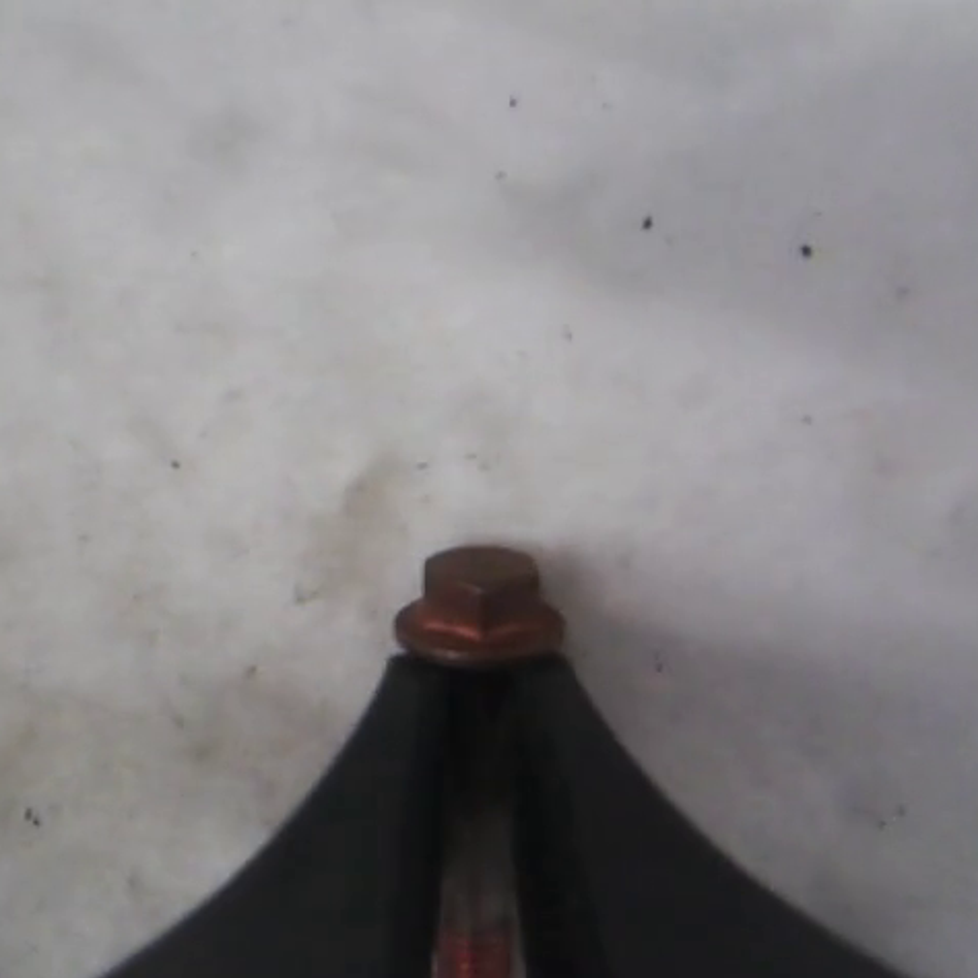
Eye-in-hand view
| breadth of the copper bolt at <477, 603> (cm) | 1.6 |
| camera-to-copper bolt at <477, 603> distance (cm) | 11.1 |
